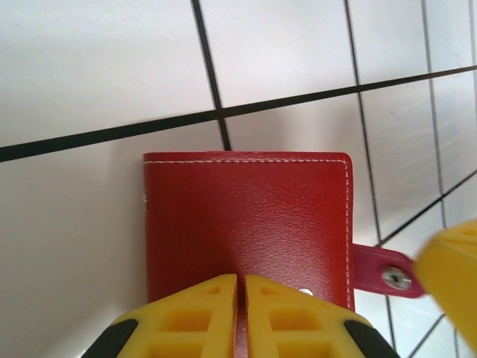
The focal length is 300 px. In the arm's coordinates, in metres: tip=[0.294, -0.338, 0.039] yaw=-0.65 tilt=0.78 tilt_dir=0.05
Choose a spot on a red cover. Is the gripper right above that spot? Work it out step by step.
Red cover: pixel (269, 215)
Spot straight below the gripper: (198, 268)
Gap right in the picture ≈ 0.012 m
Gap up in the picture ≈ 0.023 m
Picture right, in the arm's axes = (cos(yaw), sin(yaw)) = (cos(-0.65), sin(-0.65)) = (0.796, -0.605)
Picture up, in the arm's axes = (-sin(yaw), cos(yaw)) = (0.605, 0.796)
Move = gap right × picture right + gap up × picture up = 0.012 × (0.796, -0.605) + 0.023 × (0.605, 0.796) = (0.023, 0.011) m
New position = tip + move = (0.294, -0.338) + (0.023, 0.011) = (0.317, -0.327) m
Length of the move = √(0.023² + 0.011²) = 0.025 m
Lined up (within 0.02 m)? 0.025 ≥ 0.02, so no
